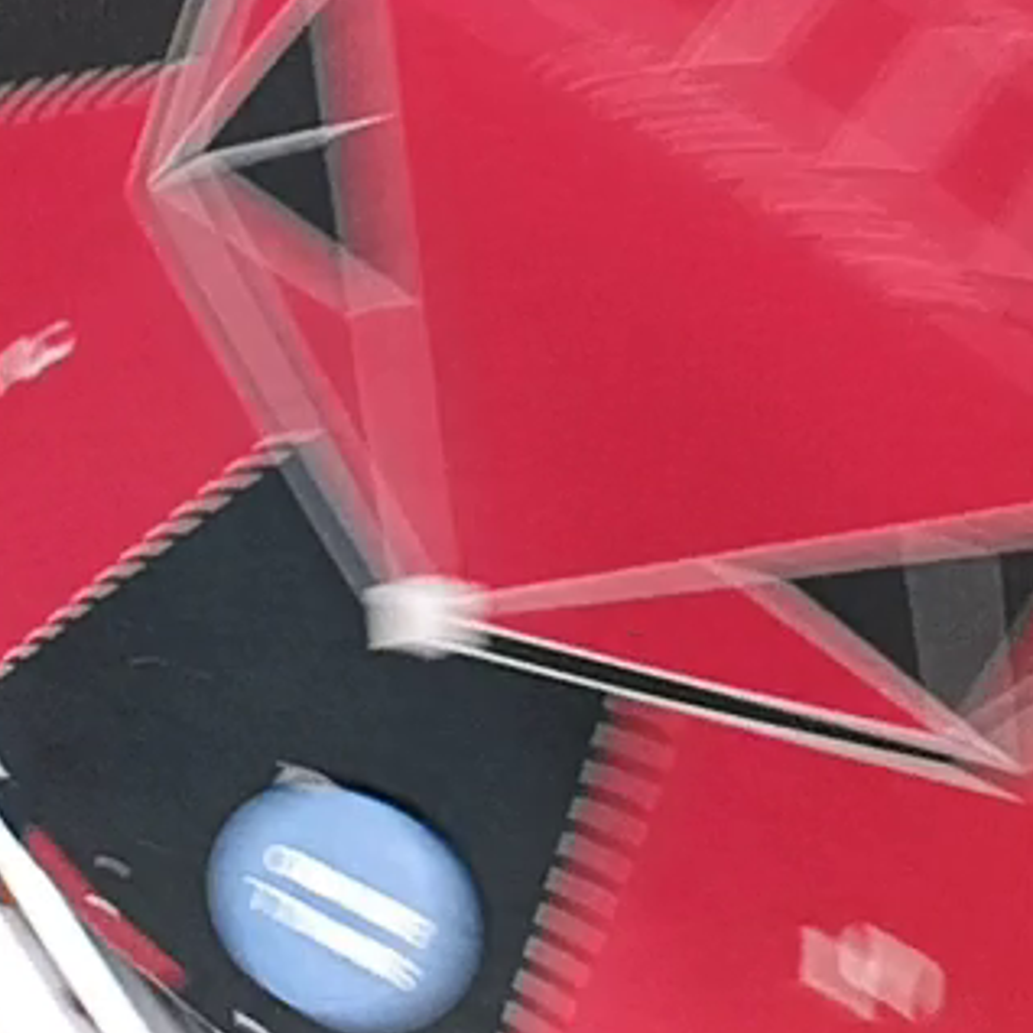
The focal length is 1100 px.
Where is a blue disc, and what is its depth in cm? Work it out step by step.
Location: (345, 907)
Edge pixels: (223, 835), (468, 982)
Span in the image = sqrt((468 - 223)^2 + (982 - 835)^2) = 286 px
Actual span: about 5.9 cm
Depth = focal length * actual span / span in the image = 1100 * 5.9 / 286 = 22.7 cm
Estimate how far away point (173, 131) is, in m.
0.22
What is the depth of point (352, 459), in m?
0.22
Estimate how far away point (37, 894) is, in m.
0.23
